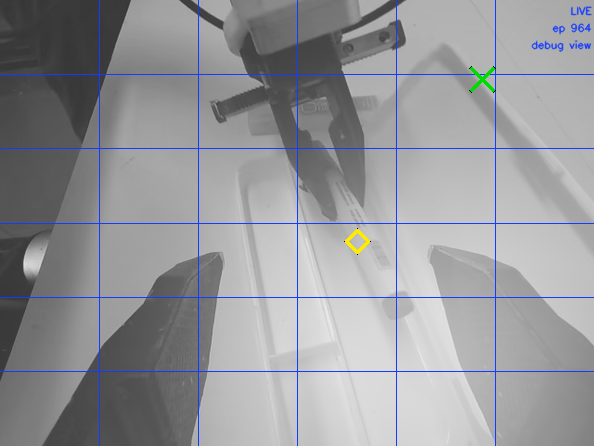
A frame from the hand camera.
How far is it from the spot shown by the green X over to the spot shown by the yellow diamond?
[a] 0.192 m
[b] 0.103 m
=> [b]
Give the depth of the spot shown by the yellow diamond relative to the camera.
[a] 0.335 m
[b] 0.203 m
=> [b]
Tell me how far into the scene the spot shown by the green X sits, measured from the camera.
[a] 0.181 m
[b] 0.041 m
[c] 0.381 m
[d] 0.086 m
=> [a]
